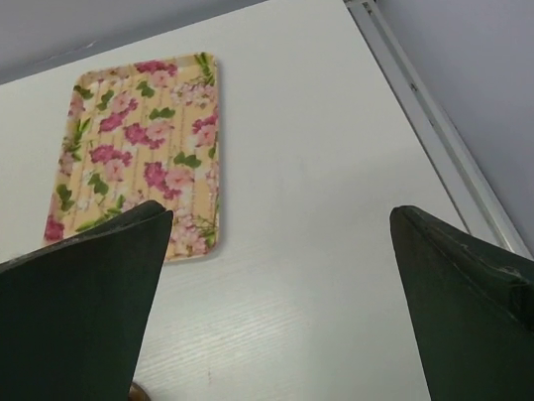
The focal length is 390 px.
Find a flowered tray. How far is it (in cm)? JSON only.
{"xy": [142, 137], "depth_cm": 51.5}
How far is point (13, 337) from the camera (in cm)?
6.4
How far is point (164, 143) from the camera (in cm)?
50.7
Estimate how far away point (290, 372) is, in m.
0.372
